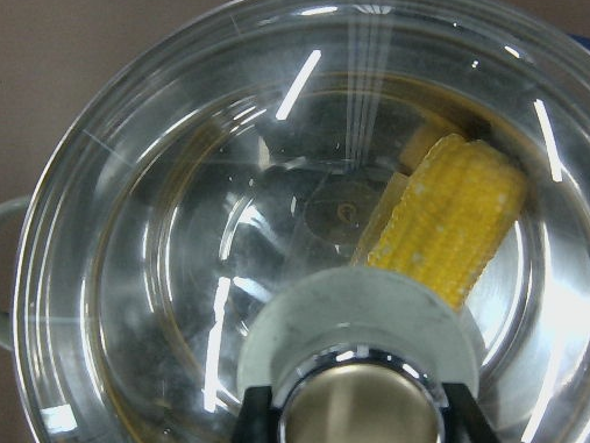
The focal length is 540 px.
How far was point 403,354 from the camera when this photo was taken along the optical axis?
0.140 m

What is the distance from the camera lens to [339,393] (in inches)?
5.34

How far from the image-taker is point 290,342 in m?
0.157

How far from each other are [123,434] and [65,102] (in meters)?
0.199

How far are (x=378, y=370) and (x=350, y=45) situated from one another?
11.2 centimetres

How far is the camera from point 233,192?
27.4cm

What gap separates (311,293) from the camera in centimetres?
15.7

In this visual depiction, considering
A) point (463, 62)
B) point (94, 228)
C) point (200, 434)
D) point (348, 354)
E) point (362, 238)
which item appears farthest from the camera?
point (362, 238)

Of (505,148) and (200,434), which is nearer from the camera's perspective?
(505,148)

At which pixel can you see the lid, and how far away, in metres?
(149, 230), 0.243 metres

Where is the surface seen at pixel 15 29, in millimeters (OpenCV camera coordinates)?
(-162, -111, 317)

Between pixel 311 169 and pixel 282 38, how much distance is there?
0.098 meters

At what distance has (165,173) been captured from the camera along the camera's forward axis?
0.736 feet

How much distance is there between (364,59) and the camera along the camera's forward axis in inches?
7.49

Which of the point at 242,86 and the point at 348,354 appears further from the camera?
the point at 242,86

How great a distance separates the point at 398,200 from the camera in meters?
0.268

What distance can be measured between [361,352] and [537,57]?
114 millimetres

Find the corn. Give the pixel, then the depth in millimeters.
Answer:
(453,221), 227 millimeters

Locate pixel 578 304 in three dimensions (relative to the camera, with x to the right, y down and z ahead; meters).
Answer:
(0.121, 0.035, 0.224)
